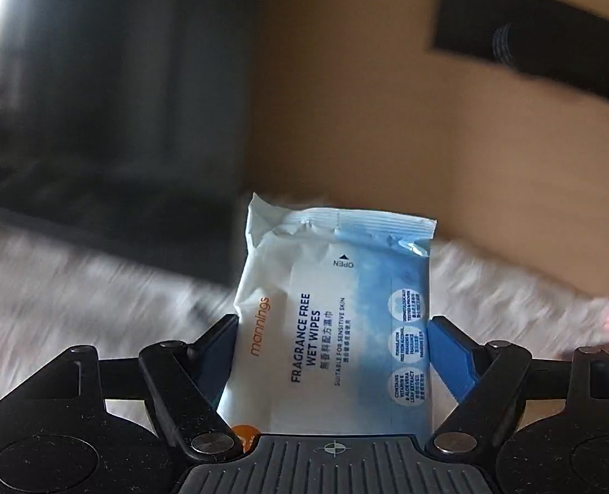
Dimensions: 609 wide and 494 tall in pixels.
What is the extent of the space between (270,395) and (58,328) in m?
0.294

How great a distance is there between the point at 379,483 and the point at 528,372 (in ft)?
0.156

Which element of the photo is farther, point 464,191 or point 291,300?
point 464,191

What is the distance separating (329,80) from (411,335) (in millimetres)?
311

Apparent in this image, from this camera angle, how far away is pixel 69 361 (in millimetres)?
85

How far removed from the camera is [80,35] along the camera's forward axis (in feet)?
0.918

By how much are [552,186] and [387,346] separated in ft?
1.165

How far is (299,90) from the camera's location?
38.6 cm

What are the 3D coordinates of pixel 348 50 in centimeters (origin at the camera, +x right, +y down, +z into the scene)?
(4.0, -18.7, 35.7)

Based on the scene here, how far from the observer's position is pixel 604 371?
0.075 metres

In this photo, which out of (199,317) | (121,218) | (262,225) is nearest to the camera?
(262,225)

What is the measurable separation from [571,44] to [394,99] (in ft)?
0.615

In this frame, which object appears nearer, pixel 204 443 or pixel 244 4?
pixel 204 443

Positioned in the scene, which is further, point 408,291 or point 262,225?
point 262,225

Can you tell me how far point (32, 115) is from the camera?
0.321 m

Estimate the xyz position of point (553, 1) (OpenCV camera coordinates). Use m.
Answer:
(0.226, -0.224, 0.274)

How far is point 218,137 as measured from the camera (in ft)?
0.975

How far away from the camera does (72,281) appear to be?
1.272 ft

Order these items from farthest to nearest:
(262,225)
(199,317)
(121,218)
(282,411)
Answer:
(199,317) → (121,218) → (262,225) → (282,411)

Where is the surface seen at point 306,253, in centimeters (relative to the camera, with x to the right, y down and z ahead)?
(0.1, 0.2, 15.2)

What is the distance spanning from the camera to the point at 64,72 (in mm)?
296

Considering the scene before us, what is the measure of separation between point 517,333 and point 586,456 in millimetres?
395

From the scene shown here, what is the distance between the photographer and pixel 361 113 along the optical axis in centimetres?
38.6
